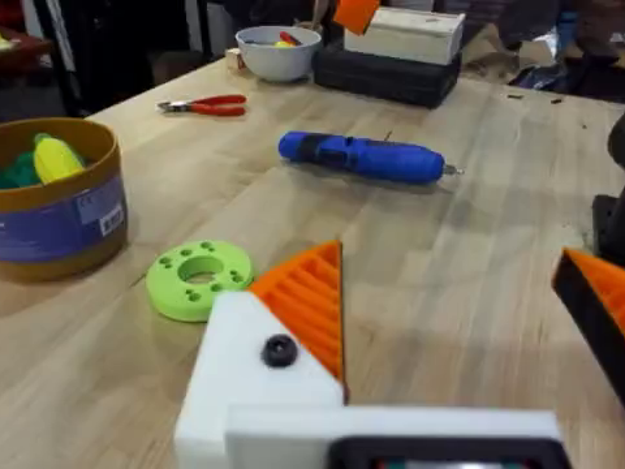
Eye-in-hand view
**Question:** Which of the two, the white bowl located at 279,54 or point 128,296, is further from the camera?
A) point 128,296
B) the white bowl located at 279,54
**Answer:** B

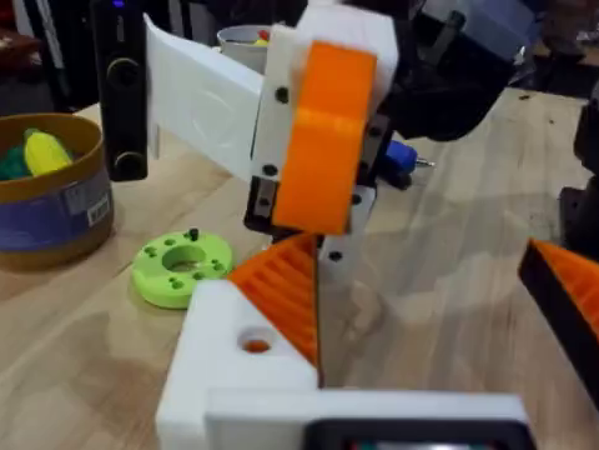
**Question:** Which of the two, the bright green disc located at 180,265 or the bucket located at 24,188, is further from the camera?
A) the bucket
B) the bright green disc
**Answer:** B

